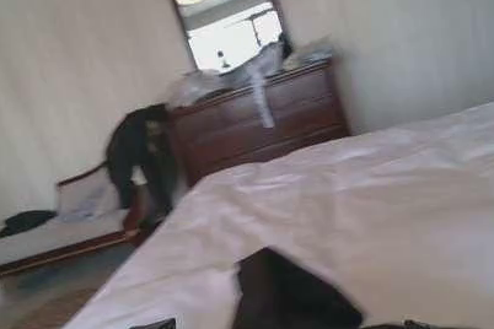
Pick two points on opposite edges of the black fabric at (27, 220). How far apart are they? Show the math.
True span ≈ 43.0 cm
Opposite edges: (0, 229), (54, 212)
Span in pixels = √((54 - 0)² + (229 - 212)²) = 57 px
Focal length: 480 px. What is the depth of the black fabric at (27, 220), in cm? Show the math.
Depth = focal length × true span / span in pixels = 480 × 43.0 / 57 = 362.1 cm
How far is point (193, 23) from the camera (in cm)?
336.6
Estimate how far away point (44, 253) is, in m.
3.286
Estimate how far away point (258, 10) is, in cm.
329.6
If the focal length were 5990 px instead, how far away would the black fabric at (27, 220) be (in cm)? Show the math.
Depth = focal length × true span / span in pixels = 5990 × 43.0 / 57 = 4518.8 cm
